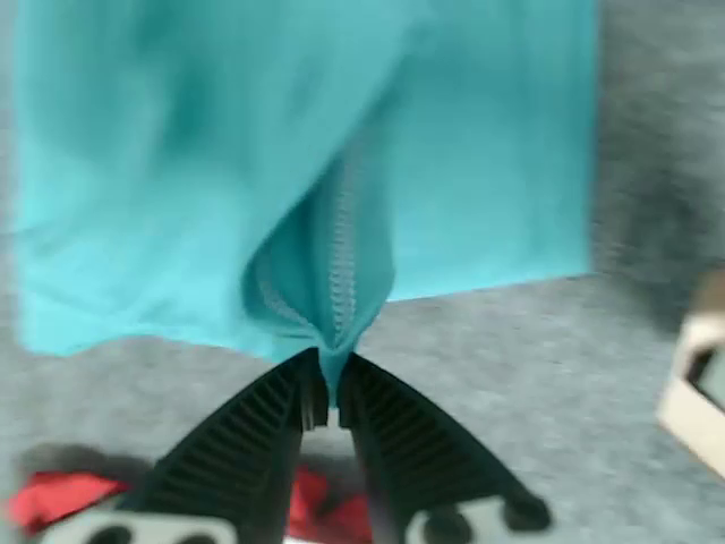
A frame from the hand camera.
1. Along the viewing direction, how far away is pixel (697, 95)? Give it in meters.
Approx. 0.182 meters
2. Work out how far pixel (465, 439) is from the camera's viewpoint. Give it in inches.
Approx. 3.7 inches
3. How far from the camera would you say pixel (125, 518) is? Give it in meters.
Approx. 0.073 meters
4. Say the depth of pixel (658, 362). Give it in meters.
Approx. 0.205 meters
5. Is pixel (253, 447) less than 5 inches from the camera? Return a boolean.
True
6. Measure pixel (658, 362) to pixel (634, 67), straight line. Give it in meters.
Approx. 0.112 meters
